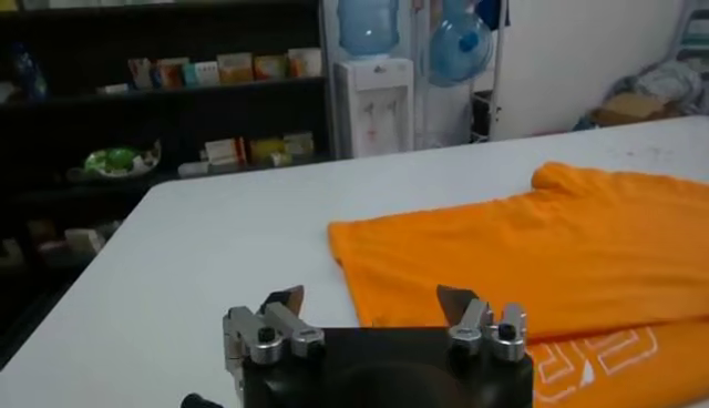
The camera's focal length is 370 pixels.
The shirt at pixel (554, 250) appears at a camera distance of 40 centimetres.
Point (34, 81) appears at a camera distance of 144 centimetres.
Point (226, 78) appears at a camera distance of 165 centimetres.
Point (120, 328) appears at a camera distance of 34 centimetres.
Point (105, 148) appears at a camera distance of 174 centimetres.
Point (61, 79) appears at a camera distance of 161 centimetres.
